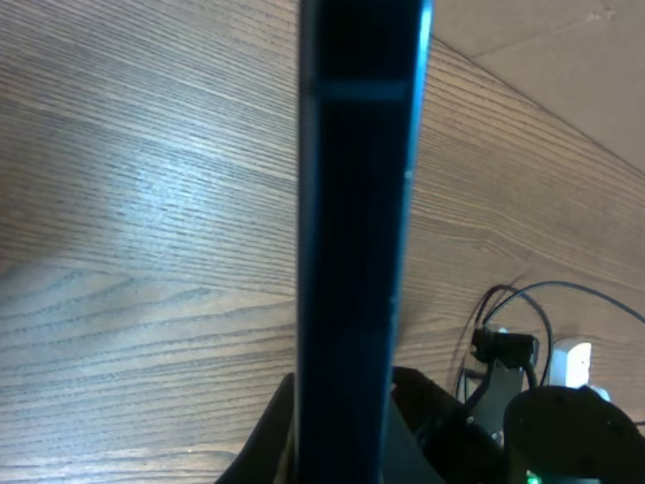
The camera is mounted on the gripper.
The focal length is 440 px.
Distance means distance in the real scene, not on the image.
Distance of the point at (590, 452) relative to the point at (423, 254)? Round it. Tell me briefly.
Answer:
10 inches
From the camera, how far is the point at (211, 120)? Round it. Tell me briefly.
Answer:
Roughly 12 inches from the viewpoint.
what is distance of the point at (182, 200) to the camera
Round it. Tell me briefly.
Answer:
I'd say 12 inches.
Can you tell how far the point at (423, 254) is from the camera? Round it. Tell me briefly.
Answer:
17 inches, roughly.
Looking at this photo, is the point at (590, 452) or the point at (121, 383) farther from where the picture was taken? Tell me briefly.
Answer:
The point at (121, 383) is the farther one.
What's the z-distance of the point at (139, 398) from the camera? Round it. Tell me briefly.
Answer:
The point at (139, 398) sits about 12 inches away.
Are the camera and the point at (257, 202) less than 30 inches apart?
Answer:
Yes
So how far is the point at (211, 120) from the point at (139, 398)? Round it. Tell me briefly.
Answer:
I'd say 8 inches.
